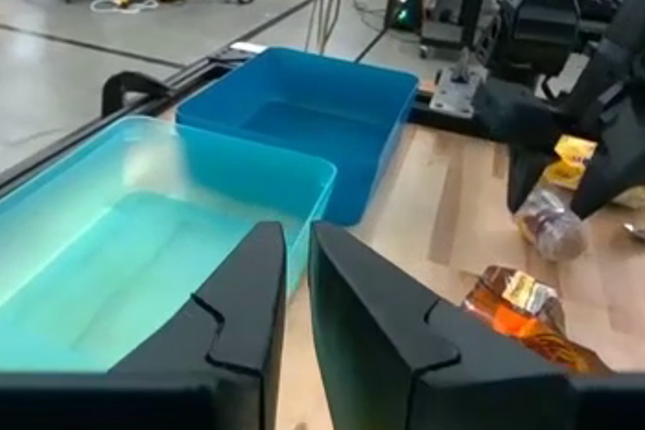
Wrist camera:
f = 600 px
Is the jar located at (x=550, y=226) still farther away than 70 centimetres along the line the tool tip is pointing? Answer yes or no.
No
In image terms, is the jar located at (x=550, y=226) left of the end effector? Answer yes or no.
No
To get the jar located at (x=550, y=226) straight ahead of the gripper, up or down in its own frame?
Down
